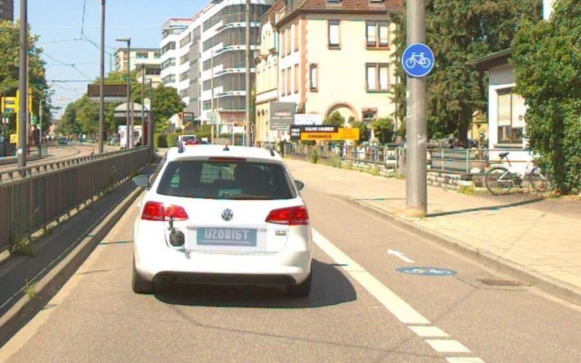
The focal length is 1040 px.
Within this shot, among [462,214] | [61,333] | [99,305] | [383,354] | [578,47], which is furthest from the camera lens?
[578,47]

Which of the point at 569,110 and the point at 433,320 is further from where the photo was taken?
the point at 569,110

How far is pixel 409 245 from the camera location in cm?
1658

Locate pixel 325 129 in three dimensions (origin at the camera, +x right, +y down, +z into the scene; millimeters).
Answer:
(2381, -3445, 72320)

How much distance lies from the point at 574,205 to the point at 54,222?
1130cm

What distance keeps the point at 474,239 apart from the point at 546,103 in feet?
32.6

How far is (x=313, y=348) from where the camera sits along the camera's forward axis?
821 centimetres

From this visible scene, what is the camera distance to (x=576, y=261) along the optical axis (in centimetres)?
1329

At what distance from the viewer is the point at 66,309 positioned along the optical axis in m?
9.60

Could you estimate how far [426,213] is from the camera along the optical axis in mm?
21211

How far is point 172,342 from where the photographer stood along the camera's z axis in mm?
8058

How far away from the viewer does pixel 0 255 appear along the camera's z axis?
11.3 m

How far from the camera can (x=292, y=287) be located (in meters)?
9.18

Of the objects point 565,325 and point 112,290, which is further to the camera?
point 112,290

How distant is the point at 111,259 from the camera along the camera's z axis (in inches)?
536

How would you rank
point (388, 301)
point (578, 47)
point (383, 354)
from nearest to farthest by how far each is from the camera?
point (383, 354) < point (388, 301) < point (578, 47)

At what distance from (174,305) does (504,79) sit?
21.7m

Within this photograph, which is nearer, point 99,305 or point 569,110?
point 99,305

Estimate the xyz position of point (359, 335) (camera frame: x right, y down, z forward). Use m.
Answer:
(0.55, 1.18, 8.51)

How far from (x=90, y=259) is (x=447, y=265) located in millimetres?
4719

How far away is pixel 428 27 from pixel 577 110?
2294 cm

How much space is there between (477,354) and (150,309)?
3.24m

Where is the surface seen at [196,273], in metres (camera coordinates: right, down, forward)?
(-0.81, 0.76, 9.03)
